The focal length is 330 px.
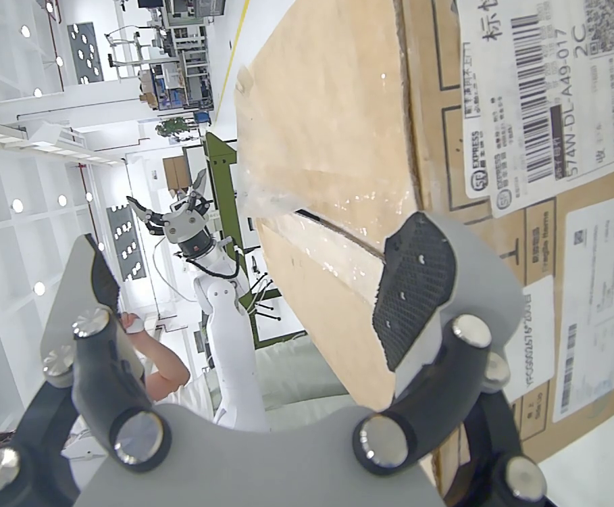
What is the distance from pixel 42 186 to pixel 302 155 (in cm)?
700.3

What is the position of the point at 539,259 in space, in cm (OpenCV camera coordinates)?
(8.7, 0.2, 12.6)

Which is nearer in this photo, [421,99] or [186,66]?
[421,99]

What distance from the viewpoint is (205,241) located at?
56.6 centimetres

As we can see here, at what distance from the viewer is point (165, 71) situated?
197.30 inches

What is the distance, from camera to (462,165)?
104 mm

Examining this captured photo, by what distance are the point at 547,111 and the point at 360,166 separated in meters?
0.068

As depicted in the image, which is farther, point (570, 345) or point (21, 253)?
point (21, 253)

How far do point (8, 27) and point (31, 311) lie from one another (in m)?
4.556

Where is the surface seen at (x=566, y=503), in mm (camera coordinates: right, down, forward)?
(217, 210, 281)

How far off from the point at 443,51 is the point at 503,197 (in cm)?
5.3

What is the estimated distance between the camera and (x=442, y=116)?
97 millimetres

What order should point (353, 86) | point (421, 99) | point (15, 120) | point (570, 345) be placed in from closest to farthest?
point (421, 99), point (353, 86), point (570, 345), point (15, 120)

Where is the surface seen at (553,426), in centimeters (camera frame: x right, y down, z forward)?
(11.3, 8.0, 15.7)

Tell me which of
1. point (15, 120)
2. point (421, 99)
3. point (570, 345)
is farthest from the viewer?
point (15, 120)

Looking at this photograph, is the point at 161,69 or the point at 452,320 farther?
the point at 161,69

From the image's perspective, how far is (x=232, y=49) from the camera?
3.604 metres

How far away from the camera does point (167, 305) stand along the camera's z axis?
21.303 feet

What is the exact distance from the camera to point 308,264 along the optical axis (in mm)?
248

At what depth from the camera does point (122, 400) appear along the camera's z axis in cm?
6.3

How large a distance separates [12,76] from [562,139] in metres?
6.867

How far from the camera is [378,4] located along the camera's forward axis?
9.2 cm

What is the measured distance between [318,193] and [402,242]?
0.307 ft
